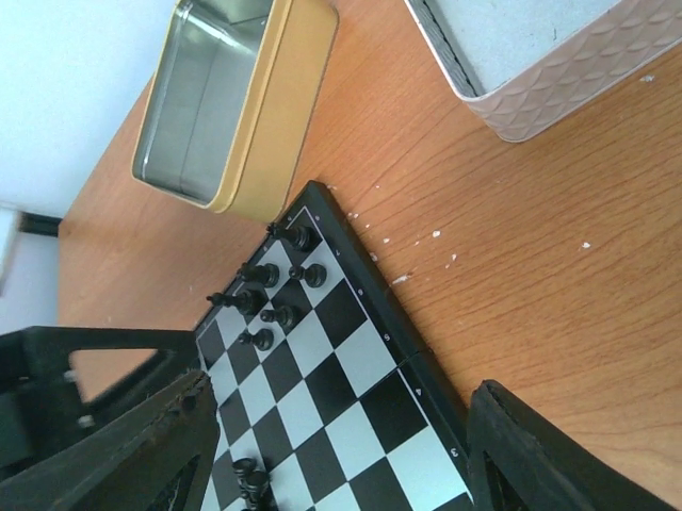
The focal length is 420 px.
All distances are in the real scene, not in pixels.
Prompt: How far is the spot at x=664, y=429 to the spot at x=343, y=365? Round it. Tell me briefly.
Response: I get 15 centimeters.

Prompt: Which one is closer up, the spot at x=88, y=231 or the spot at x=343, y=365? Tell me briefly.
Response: The spot at x=343, y=365, I think.

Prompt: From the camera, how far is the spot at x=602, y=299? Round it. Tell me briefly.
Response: Its depth is about 18 centimeters.

